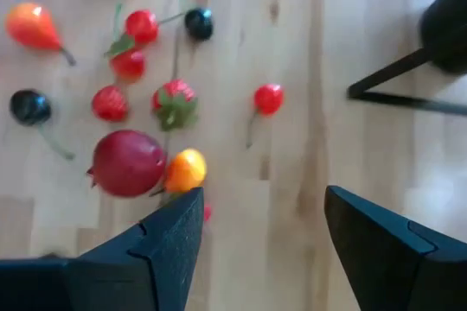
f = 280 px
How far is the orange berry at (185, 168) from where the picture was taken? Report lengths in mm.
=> 199 mm
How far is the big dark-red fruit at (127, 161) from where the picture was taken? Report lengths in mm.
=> 180 mm
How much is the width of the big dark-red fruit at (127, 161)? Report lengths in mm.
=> 48 mm
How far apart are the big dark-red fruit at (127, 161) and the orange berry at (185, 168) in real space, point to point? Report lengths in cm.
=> 3.9 cm
